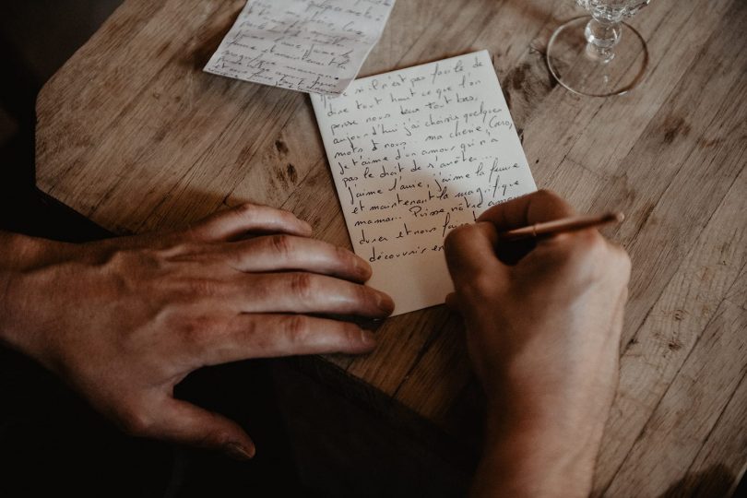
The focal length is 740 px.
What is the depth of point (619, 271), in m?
0.374
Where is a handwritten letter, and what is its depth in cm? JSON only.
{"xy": [420, 167], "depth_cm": 44.7}
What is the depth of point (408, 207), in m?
0.438
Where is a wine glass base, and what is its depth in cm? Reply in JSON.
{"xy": [590, 67], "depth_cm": 47.2}
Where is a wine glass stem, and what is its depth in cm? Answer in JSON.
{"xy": [602, 38], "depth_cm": 47.3}
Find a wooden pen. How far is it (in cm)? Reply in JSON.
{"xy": [562, 226], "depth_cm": 36.7}
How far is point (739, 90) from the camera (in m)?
0.456
